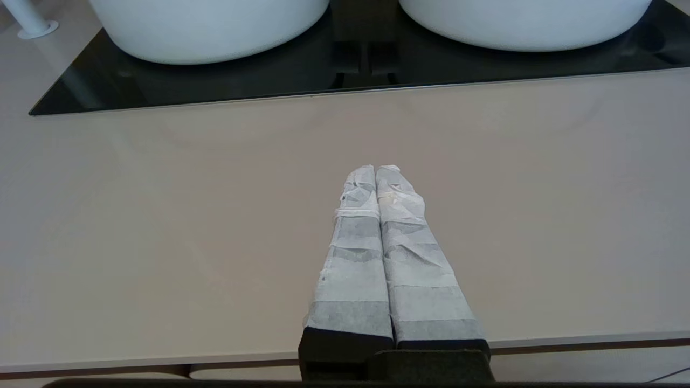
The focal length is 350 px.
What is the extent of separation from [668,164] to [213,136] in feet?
1.37

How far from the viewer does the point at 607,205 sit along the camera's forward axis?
278 mm

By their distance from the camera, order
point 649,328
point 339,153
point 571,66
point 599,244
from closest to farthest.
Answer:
point 649,328 < point 599,244 < point 339,153 < point 571,66

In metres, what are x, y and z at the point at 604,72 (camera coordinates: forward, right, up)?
(0.386, 0.288, 0.140)

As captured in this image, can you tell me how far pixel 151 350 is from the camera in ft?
0.76

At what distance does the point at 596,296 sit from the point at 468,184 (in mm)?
121

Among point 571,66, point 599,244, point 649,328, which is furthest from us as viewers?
point 571,66

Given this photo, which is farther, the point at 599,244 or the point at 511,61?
the point at 511,61

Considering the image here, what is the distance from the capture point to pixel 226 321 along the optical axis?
0.792ft

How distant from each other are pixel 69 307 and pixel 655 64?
605 millimetres

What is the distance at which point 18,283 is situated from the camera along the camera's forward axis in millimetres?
271

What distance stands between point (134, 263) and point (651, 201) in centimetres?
41.1

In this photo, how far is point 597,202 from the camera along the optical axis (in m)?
0.28

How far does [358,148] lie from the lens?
0.34 metres

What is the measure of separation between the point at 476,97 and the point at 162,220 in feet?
1.08

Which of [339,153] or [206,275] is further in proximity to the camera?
[339,153]

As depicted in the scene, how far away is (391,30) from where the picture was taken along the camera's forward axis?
0.47 m

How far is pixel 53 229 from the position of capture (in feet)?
0.99

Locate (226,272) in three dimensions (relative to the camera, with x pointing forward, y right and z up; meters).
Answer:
(0.265, -0.089, -0.055)

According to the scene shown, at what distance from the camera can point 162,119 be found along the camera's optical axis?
15.12 inches

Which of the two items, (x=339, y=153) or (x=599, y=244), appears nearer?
(x=599, y=244)

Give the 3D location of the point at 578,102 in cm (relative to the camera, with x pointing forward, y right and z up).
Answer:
(35.9, 24.1, 10.0)

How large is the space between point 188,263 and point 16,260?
14.5 centimetres
